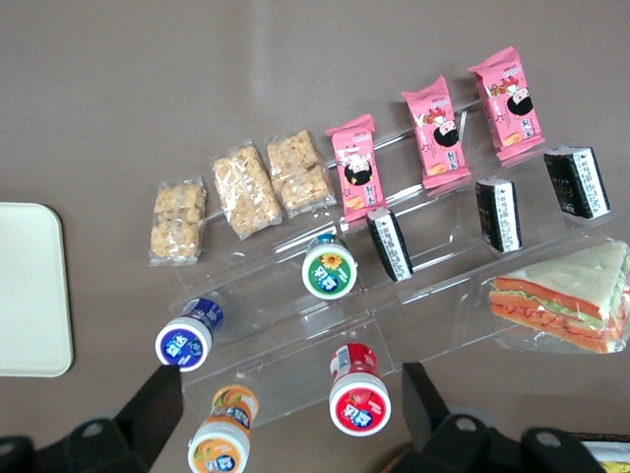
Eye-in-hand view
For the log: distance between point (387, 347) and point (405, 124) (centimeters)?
32.4 cm.
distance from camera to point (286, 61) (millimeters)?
502 mm.
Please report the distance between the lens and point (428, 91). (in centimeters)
45.6 cm.
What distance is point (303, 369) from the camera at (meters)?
0.576 m.
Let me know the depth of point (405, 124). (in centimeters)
51.4 cm.
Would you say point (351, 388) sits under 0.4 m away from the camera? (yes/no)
Yes.
